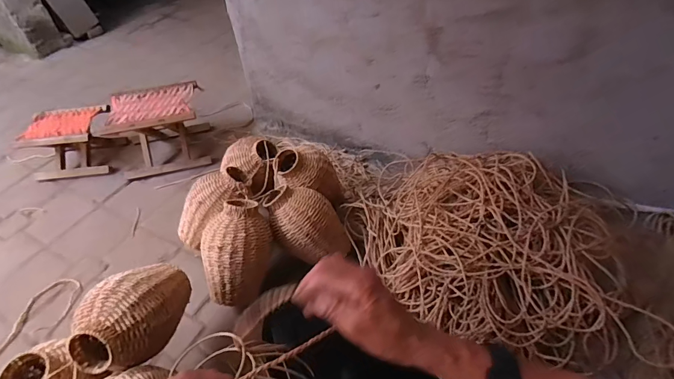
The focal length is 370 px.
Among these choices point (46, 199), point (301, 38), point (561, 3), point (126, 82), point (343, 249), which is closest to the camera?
point (561, 3)

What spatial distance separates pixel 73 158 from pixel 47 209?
0.828ft

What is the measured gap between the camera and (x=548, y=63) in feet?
3.26

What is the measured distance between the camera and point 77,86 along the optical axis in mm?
2247

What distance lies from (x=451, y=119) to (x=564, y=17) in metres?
0.40

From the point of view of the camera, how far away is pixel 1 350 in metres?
0.97

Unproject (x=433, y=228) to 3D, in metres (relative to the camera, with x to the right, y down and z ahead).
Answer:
(0.229, 0.092, 0.884)

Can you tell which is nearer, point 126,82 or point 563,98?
point 563,98

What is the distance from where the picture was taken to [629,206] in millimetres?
1016

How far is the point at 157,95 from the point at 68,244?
0.62 m

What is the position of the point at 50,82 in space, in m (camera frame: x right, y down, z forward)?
(-1.738, -0.651, 2.259)

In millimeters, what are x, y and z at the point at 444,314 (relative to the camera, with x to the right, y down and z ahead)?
(258, 301, 894)

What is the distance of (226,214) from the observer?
91.7cm

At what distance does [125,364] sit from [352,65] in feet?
3.29

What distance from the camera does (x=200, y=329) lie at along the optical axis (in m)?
0.94

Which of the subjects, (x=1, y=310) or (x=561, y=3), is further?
(x=1, y=310)

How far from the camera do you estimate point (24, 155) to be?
1595 mm

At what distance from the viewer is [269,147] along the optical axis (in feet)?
3.90

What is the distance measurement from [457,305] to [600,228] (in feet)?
1.28

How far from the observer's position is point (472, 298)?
85.5 centimetres

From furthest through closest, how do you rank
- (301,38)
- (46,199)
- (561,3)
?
(46,199)
(301,38)
(561,3)

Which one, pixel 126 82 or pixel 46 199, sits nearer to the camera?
pixel 46 199

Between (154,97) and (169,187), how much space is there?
0.36 meters
